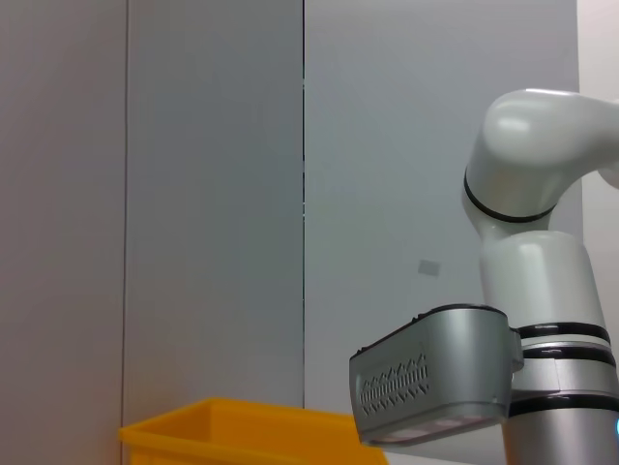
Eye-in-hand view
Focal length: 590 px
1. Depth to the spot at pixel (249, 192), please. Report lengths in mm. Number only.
791
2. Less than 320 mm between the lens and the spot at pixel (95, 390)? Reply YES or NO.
NO.
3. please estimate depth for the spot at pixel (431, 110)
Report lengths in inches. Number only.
34.3
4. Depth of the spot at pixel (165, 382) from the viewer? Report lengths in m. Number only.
0.628
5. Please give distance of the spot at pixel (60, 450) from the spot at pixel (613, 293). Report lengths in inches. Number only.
28.3
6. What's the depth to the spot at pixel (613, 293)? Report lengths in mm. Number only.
823
